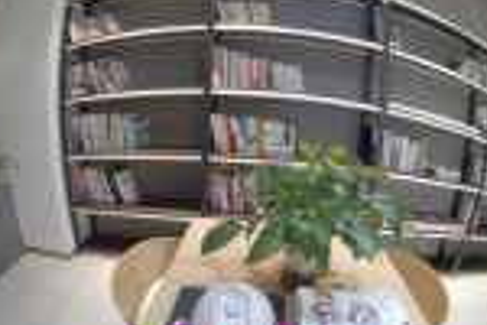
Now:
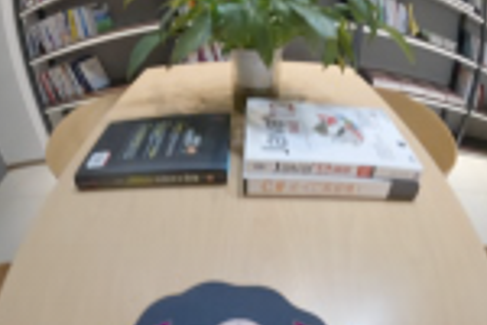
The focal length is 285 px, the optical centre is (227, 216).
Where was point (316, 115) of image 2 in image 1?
[348, 303]
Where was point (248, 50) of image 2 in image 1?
[303, 246]
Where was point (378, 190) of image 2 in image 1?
out of view
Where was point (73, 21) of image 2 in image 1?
[114, 127]
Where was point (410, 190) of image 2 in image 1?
out of view
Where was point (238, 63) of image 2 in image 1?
[291, 252]
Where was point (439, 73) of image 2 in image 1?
[443, 203]
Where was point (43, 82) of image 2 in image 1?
[76, 180]
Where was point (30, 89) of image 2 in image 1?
[63, 183]
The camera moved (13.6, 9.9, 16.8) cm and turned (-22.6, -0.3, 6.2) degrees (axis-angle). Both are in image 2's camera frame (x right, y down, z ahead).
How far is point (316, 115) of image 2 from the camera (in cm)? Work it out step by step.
Same point in image 1: (348, 303)
Lens distortion: too large to triangulate
Estimated depth ≈ 44.5 cm
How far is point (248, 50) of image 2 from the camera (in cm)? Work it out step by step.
Same point in image 1: (303, 246)
Lens distortion: too large to triangulate
Estimated depth ≈ 45.5 cm
